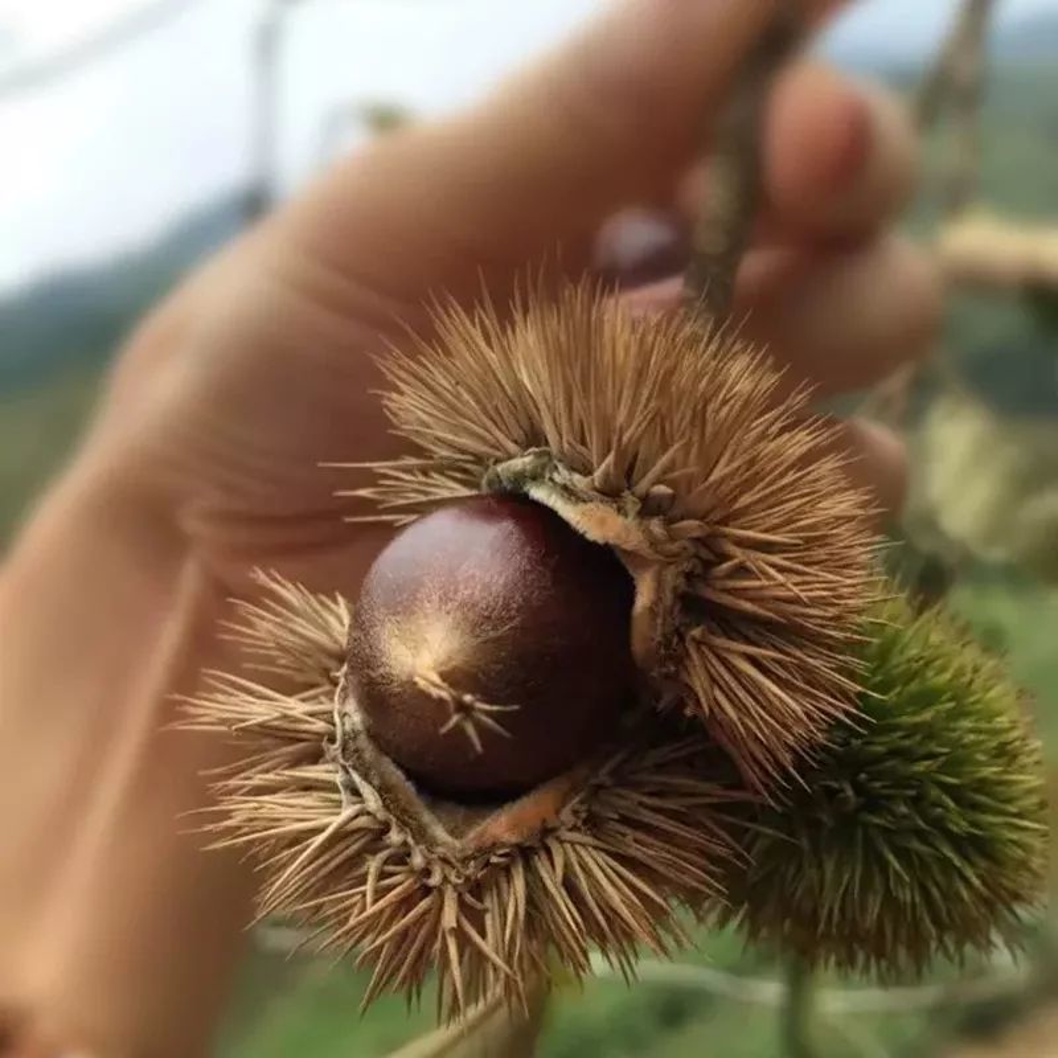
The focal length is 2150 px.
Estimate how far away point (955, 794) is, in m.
0.178
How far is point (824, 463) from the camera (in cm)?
16.7
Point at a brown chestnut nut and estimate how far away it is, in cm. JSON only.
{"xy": [492, 647], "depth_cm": 16.1}
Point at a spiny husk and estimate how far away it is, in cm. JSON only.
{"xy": [452, 851], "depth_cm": 16.5}
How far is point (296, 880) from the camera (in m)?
0.167
